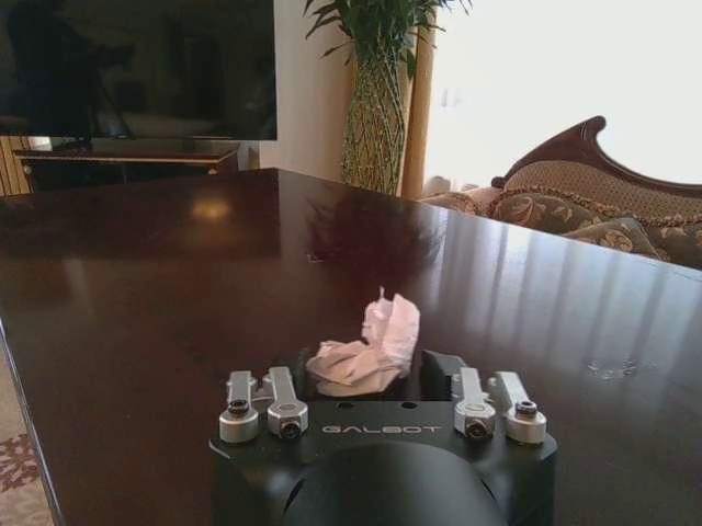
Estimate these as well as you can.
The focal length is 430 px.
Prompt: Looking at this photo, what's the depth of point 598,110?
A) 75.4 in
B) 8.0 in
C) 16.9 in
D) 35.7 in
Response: A) 75.4 in

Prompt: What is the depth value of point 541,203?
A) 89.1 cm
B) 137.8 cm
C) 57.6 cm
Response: B) 137.8 cm

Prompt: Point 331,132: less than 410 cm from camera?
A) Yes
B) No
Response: A) Yes

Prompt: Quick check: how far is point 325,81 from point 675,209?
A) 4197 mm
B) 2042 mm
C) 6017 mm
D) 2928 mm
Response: B) 2042 mm

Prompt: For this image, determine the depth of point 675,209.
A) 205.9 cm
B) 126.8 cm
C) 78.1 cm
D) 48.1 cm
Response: B) 126.8 cm

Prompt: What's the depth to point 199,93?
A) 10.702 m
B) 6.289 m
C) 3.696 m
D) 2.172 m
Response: D) 2.172 m

